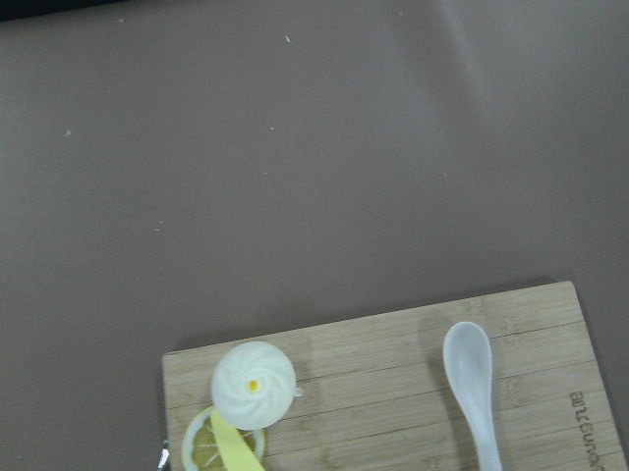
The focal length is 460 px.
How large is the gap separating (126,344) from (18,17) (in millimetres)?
332

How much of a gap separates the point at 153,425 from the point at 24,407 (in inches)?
3.95

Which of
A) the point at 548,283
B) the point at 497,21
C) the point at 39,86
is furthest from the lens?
the point at 497,21

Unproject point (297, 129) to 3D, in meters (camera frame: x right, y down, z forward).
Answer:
(-0.016, -0.099, 0.413)

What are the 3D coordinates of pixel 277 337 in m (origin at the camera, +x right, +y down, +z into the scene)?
(-0.029, 0.077, 0.354)

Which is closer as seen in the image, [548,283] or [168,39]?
[548,283]

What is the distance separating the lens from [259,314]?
0.37 metres

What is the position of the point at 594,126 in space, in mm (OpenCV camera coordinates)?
(260, -105, 424)

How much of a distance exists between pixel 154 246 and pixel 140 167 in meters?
0.07

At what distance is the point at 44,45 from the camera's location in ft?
1.40

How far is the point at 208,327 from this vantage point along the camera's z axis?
36.7 centimetres

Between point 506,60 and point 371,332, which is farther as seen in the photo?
point 506,60

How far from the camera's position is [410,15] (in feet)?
1.47

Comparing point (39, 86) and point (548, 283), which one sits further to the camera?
point (39, 86)

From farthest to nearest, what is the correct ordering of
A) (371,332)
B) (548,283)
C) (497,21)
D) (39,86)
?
(497,21) → (39,86) → (548,283) → (371,332)

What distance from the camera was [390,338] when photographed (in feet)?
1.17

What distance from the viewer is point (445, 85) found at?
16.91 inches

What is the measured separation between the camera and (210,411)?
33.3 centimetres

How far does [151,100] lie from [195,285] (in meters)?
0.18

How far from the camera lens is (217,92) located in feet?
1.38

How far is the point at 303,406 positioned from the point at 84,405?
168mm

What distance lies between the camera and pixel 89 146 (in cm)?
40.2

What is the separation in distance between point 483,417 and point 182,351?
228mm
